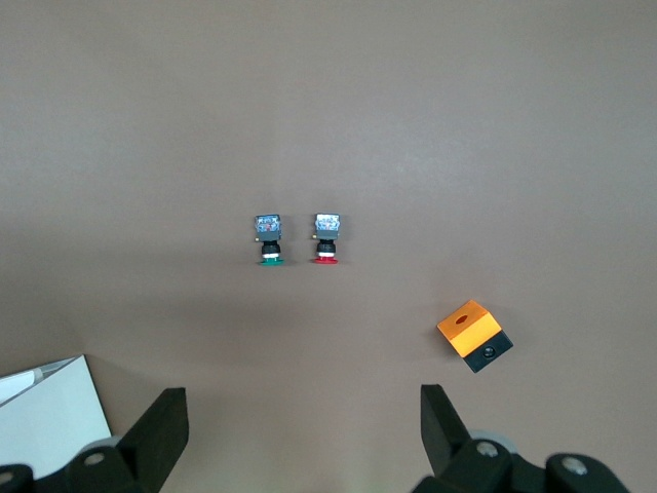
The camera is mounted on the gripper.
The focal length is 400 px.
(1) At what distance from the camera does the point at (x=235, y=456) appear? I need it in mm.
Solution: 690 mm
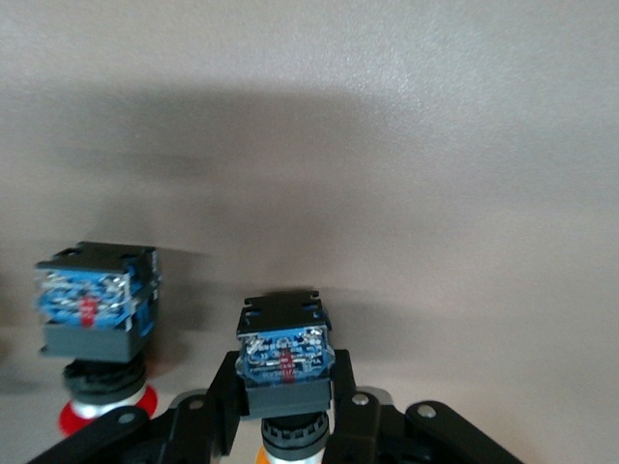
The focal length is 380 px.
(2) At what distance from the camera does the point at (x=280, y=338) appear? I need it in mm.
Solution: 137 mm
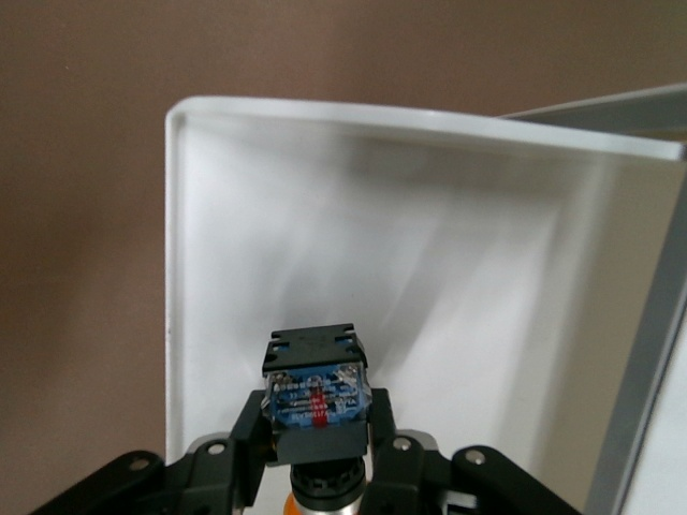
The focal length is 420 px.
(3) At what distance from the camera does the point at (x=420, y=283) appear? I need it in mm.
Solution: 197 mm
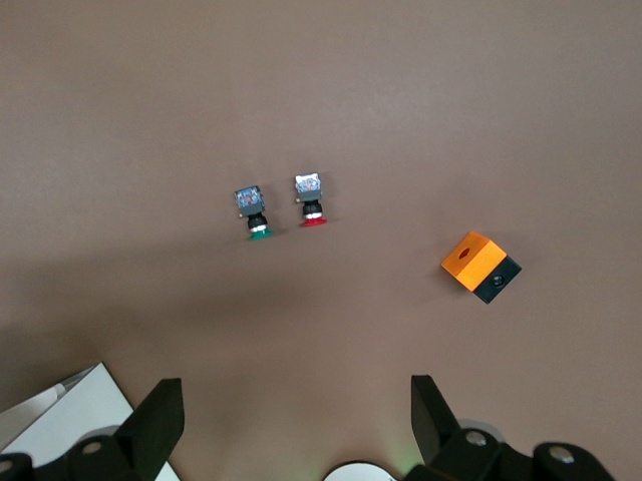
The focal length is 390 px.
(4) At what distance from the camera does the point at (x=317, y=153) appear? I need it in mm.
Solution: 585 mm
